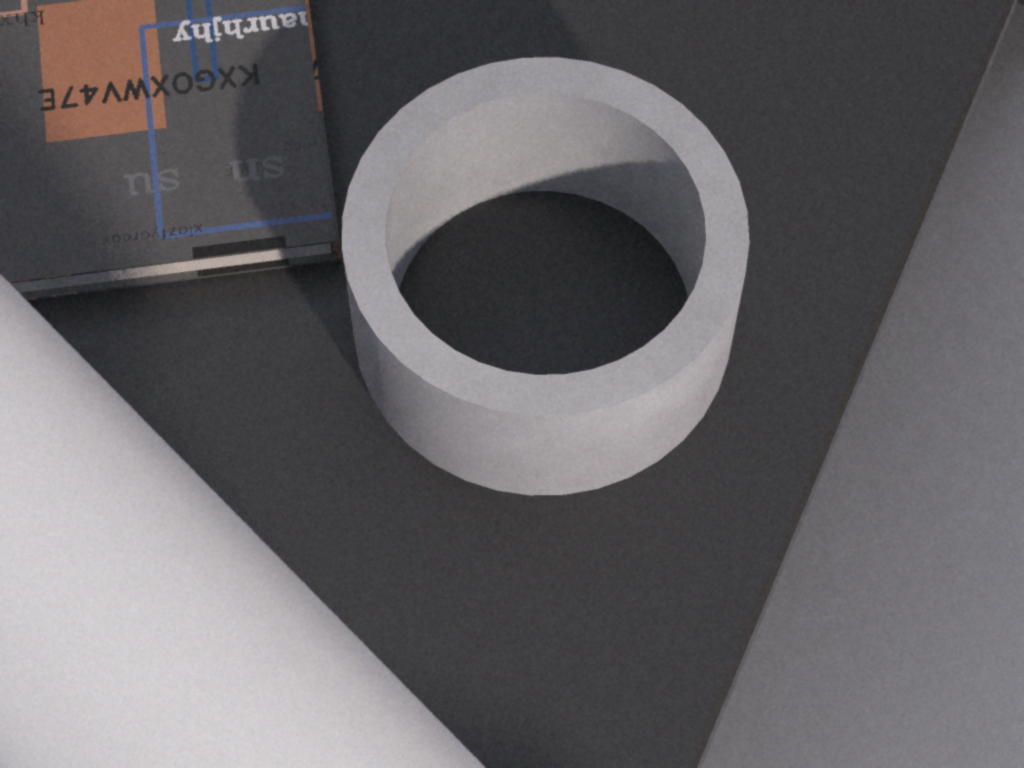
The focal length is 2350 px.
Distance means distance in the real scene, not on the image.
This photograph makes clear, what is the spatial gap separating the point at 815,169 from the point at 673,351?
0.327ft

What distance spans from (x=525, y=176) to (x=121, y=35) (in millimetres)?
114

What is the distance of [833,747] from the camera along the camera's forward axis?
118.9cm

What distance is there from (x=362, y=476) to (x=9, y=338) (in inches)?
12.10

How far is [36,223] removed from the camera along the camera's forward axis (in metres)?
0.596

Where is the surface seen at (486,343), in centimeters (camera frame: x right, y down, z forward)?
(-0.6, -1.0, 59.5)

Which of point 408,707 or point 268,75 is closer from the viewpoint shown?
point 408,707

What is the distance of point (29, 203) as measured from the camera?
599mm

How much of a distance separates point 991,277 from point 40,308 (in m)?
0.803

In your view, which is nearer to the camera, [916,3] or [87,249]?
[87,249]

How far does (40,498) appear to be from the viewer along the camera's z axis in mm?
267

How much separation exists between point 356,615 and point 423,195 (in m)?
0.106

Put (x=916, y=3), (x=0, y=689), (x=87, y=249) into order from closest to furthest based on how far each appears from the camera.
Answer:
(x=0, y=689), (x=87, y=249), (x=916, y=3)

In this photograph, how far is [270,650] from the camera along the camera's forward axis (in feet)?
0.889

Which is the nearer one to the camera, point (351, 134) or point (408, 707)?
point (408, 707)

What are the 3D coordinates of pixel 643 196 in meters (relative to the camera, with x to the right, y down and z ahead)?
(0.033, -0.048, 0.597)

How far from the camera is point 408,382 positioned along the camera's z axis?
54.7 centimetres

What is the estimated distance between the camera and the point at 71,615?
26.5cm

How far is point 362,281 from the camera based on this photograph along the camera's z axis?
549 millimetres

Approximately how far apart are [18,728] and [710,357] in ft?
1.003

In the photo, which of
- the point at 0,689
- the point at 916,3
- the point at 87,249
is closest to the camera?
the point at 0,689

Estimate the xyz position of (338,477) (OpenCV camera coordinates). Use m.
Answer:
(-0.043, 0.023, 0.580)

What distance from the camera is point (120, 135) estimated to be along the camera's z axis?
1.993 feet
